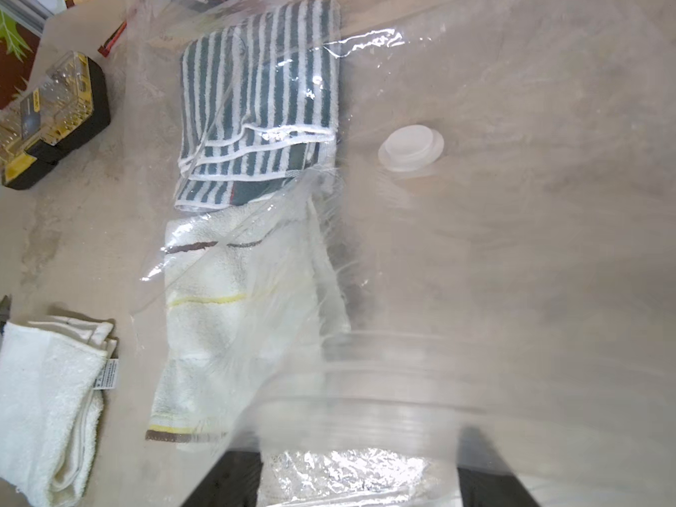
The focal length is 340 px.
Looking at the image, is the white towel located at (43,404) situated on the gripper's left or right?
left

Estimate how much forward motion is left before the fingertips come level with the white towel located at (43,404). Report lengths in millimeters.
189

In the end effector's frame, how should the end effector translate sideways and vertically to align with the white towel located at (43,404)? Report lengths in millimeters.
left: 334; down: 202

